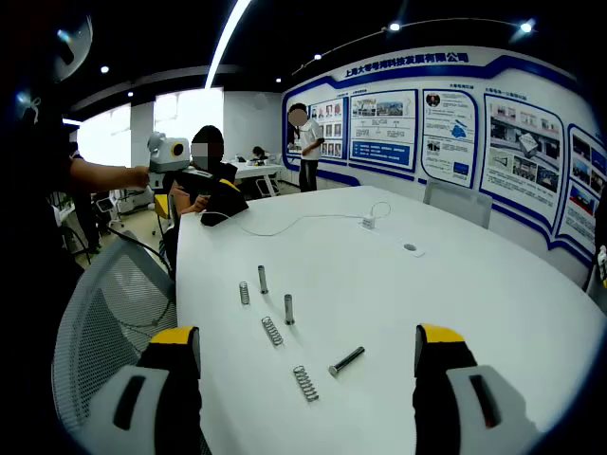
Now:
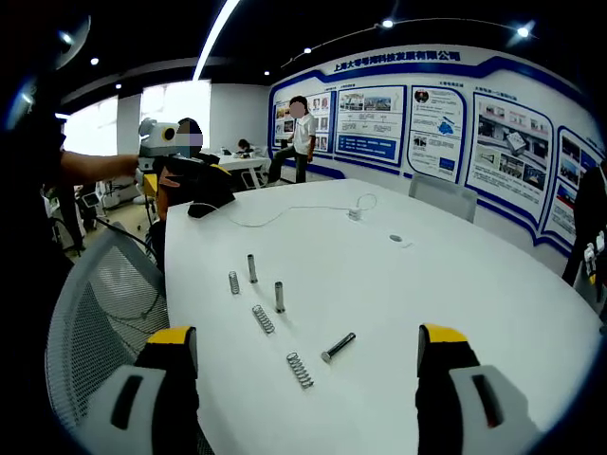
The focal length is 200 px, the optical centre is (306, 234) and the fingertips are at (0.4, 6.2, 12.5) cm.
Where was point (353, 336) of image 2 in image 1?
[362, 350]
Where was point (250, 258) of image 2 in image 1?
[261, 269]
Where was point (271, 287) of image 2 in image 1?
[281, 299]
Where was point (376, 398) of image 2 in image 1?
[381, 413]
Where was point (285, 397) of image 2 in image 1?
[290, 408]
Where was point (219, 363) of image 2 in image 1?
[228, 371]
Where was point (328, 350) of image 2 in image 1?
[336, 364]
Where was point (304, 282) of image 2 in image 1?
[314, 293]
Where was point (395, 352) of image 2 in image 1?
[403, 366]
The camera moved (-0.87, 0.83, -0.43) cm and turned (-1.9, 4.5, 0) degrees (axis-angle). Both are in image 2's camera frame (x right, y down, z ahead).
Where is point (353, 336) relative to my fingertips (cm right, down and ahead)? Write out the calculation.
In image 1: (362, 350)
Lens distortion: too large to triangulate
Estimated depth ≈ 25.8 cm
Right of the camera ≈ 6.8 cm
Down from the camera ≈ 14.7 cm
From the fingertips = (right, down, depth) - fingertips = (6.8, 14.7, 25.8) - (0.4, 6.2, 12.5) = (6.4, 8.5, 13.3) cm
Between the fingers? no
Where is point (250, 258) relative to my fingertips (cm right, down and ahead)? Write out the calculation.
In image 1: (261, 269)
Lens distortion: small
Corrected for the turn = (261, 269) rotated by (1.9, -4.5, 0) degrees = (244, 263)
Parallax in x = 244 - 250 = -6 px, too small to triangulate
Estimated depth ≈ 34.5 cm
Right of the camera ≈ -10.0 cm
Down from the camera ≈ 4.2 cm
From the fingertips = (right, down, depth) - fingertips = (-10.0, 4.2, 34.5) - (0.4, 6.2, 12.5) = (-10.4, -2.0, 22.0) cm
Between the fingers? no
